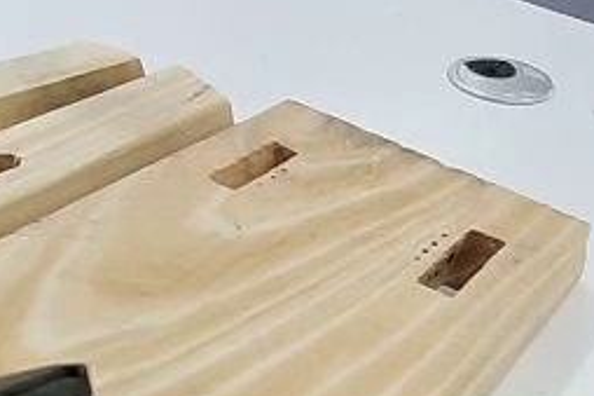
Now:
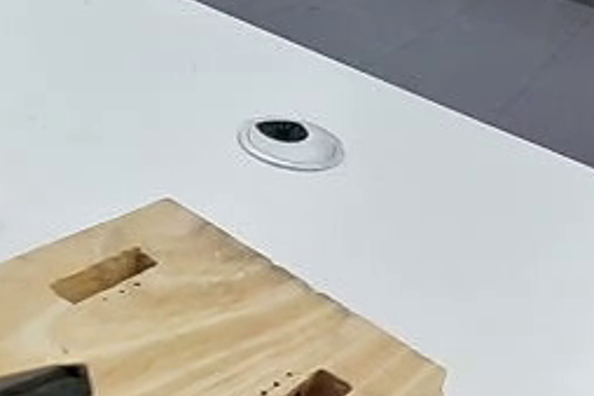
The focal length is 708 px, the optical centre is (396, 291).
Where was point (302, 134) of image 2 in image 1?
[511, 71]
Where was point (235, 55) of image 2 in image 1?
[437, 2]
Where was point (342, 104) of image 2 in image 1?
[547, 43]
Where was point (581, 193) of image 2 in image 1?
out of view
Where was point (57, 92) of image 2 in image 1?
[282, 39]
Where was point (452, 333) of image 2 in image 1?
out of view
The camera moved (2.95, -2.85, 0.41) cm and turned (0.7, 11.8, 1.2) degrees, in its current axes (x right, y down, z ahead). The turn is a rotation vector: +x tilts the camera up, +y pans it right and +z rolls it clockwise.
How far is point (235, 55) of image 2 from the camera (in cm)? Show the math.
Match in image 1: (437, 2)
Lens distortion: small
Corrected for the turn = (437, 2) rotated by (-0.7, -11.8, -1.2) degrees = (284, 10)
Disparity in x = 284 − 235 = 49 px
Pixels from centre = 284 − 396 = -112 px
Depth = (focal length × move right − pixels from centre × move ahead) ÷ disparity = (708 × 2.95 − (-112) × 0.41) ÷ 49 = (2088.6 − (-45.92)) ÷ 49 = 2134.52 ÷ 49 = 43.6 cm
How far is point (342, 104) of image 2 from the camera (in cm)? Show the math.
Match in image 1: (547, 43)
Lens distortion: small
Corrected for the turn = (547, 43) rotated by (-0.7, -11.8, -1.2) degrees = (394, 56)
Disparity in x = 394 − 342 = 52 px
Pixels from centre = 394 − 396 = -2 px
Depth = (focal length × move right − pixels from centre × move ahead) ÷ disparity = (708 × 2.95 − (-2) × 0.41) ÷ 52 = (2088.6 − (-0.82)) ÷ 52 = 2089.42 ÷ 52 = 40.2 cm
